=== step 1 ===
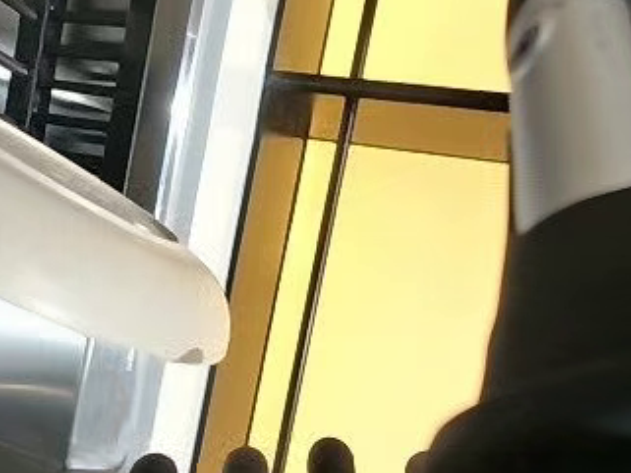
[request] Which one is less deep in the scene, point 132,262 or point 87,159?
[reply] point 132,262
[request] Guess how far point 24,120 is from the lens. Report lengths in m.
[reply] 0.370 m
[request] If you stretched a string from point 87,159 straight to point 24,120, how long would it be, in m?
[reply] 0.045 m
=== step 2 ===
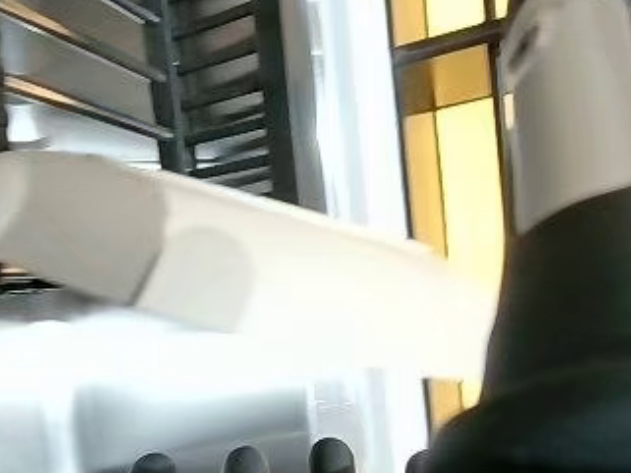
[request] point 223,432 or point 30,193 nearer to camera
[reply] point 30,193
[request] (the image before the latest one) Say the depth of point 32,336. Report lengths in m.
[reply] 0.388 m
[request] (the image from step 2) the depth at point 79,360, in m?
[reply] 0.426 m
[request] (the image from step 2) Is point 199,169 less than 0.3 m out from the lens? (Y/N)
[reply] N
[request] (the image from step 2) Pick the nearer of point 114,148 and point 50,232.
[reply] point 50,232
